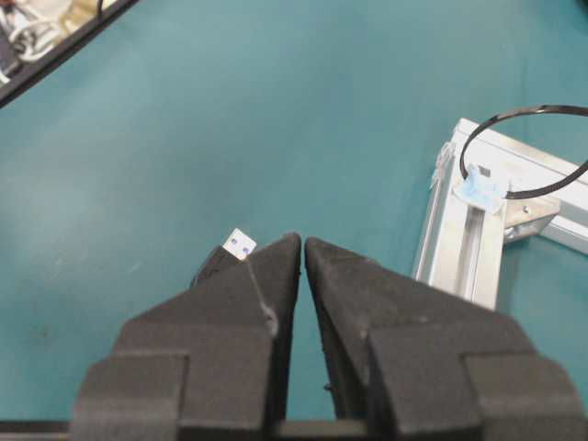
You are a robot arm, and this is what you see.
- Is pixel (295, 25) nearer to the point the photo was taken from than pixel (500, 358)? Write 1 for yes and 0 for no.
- 0
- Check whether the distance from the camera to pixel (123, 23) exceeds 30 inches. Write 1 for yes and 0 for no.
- 0
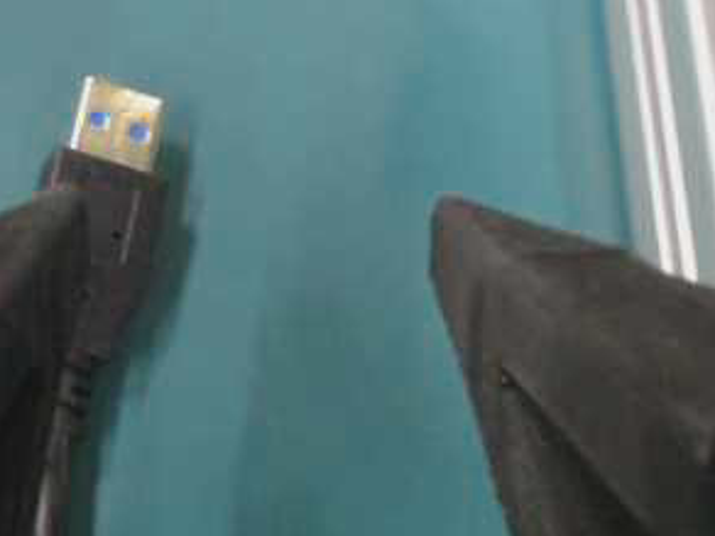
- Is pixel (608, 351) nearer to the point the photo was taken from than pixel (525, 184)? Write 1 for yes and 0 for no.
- 1
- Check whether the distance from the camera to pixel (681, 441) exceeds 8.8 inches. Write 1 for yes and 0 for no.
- 0
